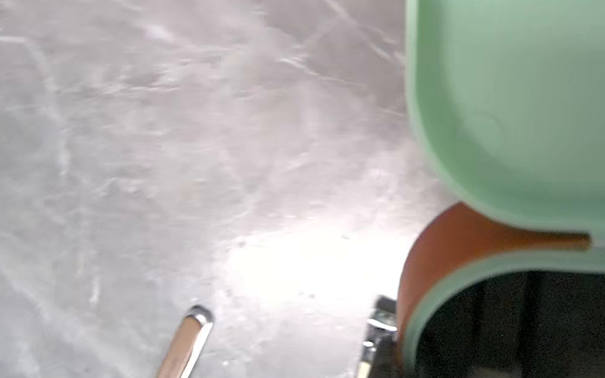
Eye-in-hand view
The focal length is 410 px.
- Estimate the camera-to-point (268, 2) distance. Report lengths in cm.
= 16.4
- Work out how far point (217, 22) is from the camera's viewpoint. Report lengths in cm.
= 17.5
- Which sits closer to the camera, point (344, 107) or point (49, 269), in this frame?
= point (344, 107)
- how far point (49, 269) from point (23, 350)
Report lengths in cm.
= 5.0
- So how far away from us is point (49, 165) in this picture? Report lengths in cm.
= 22.6
